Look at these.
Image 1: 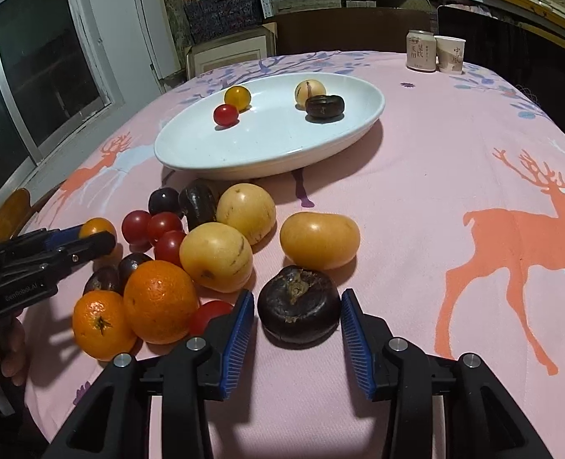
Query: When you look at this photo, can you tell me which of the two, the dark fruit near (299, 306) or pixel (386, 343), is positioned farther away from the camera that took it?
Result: dark fruit near (299, 306)
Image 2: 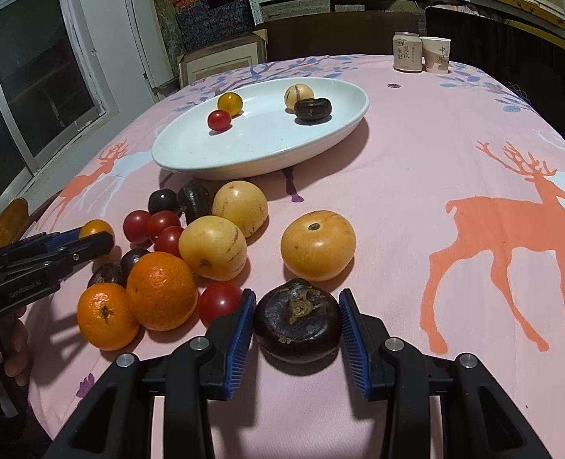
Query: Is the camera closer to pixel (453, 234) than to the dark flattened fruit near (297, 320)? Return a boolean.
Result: false
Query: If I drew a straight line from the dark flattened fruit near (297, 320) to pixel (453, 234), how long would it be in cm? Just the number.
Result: 12.2
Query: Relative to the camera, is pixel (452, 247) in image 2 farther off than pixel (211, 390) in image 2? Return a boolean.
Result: true
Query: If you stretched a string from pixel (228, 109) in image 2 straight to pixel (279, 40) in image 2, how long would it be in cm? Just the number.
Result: 120.7
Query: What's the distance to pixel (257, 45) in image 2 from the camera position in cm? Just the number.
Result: 116.1
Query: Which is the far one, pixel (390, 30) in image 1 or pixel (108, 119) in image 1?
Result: pixel (108, 119) in image 1
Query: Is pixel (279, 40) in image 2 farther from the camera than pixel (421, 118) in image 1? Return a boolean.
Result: true
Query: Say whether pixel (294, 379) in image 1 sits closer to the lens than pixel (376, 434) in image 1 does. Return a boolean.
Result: false
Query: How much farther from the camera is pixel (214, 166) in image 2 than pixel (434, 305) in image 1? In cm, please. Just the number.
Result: 7.1
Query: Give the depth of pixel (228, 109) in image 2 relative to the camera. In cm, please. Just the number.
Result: 32.6
